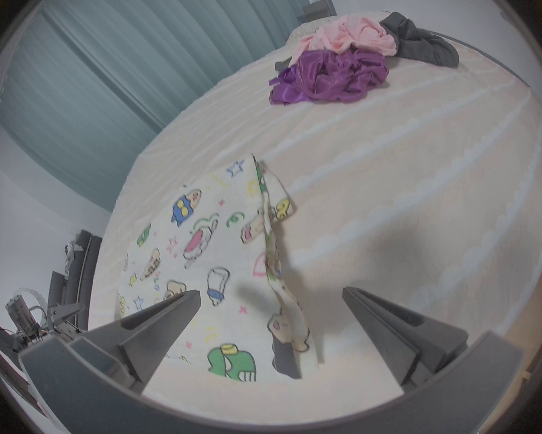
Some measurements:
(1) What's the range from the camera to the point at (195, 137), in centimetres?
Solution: 42.3 cm
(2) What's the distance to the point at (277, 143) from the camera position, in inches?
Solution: 8.8 in
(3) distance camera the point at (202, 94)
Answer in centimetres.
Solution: 106.4 cm
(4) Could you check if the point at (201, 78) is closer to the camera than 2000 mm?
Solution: Yes
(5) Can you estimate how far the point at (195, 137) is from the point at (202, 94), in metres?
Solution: 1.090 m
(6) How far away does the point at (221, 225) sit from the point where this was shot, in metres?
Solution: 0.167 m
